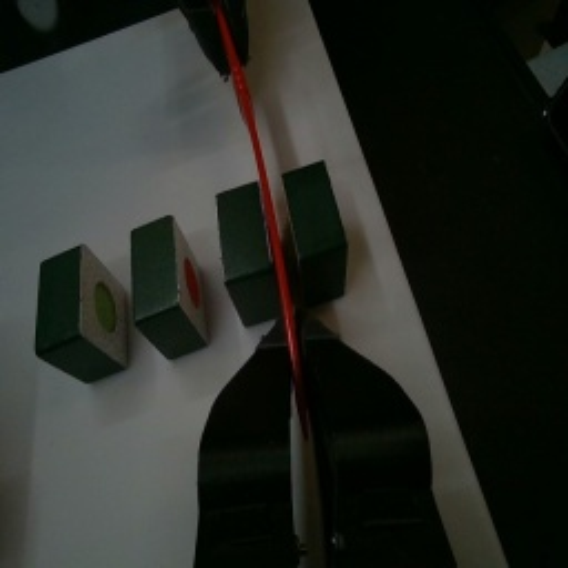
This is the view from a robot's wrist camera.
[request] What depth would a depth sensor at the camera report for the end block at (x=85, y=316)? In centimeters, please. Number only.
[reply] 13
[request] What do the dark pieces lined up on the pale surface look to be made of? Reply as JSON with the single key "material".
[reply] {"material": "painted wood"}
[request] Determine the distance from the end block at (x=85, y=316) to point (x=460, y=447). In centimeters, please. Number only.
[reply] 15
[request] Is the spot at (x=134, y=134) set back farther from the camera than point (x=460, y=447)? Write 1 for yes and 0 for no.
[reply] 1
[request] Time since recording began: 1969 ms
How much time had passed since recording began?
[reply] 1969 ms had passed since recording began.
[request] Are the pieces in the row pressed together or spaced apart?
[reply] They are spaced apart, with gaps between them.
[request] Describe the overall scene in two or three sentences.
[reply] Four dark green blocks stand in a row on a white surface in dim light, and two of them show pale faces with a coloured circle, one green and one red. A thin red strip runs down over the row towards black gripper parts at the bottom. The area to the right of the white surface is very dark.
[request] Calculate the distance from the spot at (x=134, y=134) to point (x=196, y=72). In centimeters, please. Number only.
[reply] 5
